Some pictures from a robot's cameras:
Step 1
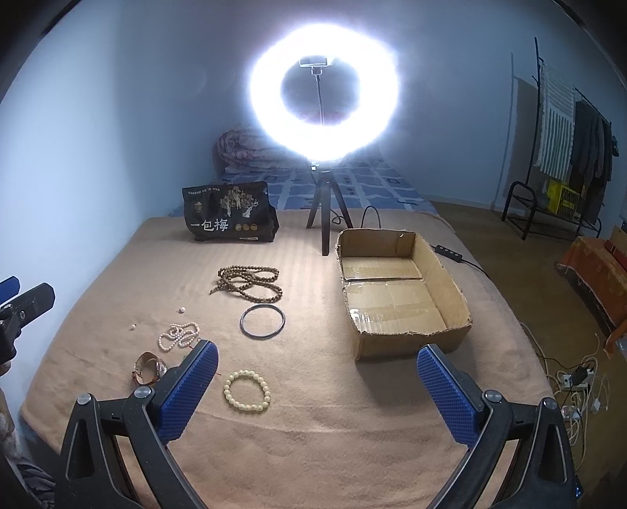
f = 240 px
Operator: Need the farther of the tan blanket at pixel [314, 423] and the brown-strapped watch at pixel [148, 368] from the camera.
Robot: My answer is the brown-strapped watch.
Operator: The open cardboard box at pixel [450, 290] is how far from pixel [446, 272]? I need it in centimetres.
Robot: About 3.4 centimetres, straight-line.
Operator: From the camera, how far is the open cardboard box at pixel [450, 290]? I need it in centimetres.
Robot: Its depth is about 33.8 centimetres.
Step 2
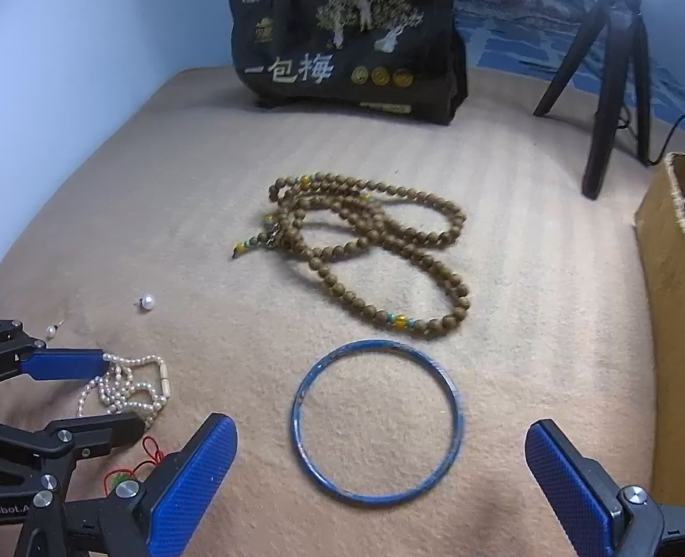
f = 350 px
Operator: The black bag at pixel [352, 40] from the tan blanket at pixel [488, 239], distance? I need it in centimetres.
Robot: Around 21.2 centimetres, point to point.
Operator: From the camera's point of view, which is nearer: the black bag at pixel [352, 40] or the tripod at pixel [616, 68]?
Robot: The tripod is nearer.
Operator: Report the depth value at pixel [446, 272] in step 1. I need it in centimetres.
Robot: Looks like 35.8 centimetres.
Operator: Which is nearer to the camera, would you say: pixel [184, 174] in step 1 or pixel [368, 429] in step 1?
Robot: Pixel [368, 429] in step 1 is closer to the camera.
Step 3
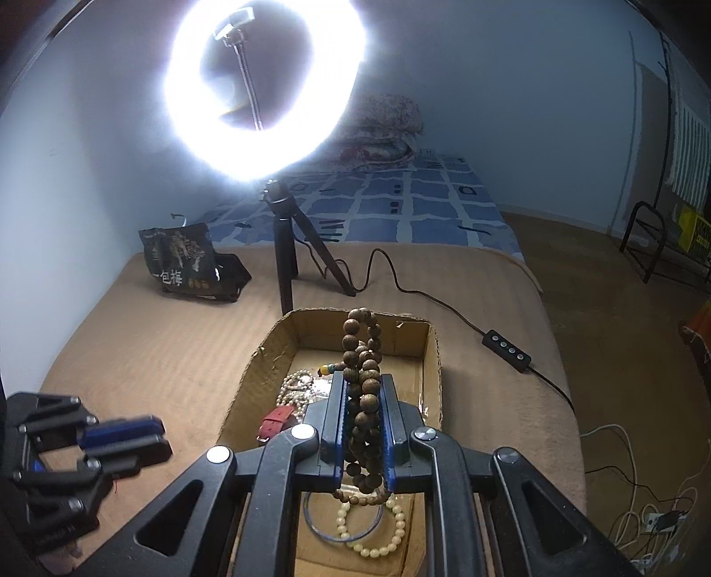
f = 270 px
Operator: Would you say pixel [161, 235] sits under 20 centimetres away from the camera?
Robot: no
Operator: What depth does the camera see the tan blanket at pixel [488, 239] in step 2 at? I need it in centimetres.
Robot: Looks like 18.4 centimetres.
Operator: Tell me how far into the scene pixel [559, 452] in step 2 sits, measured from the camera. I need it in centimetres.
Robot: Roughly 7.4 centimetres.
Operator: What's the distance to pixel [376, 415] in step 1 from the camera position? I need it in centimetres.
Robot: Estimated at 24.2 centimetres.
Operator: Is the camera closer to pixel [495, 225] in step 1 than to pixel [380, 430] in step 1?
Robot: no
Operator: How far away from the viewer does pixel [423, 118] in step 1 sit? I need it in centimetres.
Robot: Its depth is about 138.5 centimetres.
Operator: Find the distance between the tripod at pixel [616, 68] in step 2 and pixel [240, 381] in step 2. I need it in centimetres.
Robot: 31.0 centimetres
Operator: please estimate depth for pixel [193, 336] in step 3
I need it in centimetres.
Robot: I'd say 37.6 centimetres.
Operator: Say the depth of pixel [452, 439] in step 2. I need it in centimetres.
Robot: Depth: 12.2 centimetres.
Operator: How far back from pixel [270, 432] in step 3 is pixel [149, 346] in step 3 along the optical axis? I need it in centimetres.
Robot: I'd say 16.3 centimetres.
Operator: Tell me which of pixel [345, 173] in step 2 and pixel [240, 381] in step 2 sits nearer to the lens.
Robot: Pixel [240, 381] in step 2 is nearer the lens.
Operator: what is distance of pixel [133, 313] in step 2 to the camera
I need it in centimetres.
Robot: Maybe 19.2 centimetres.
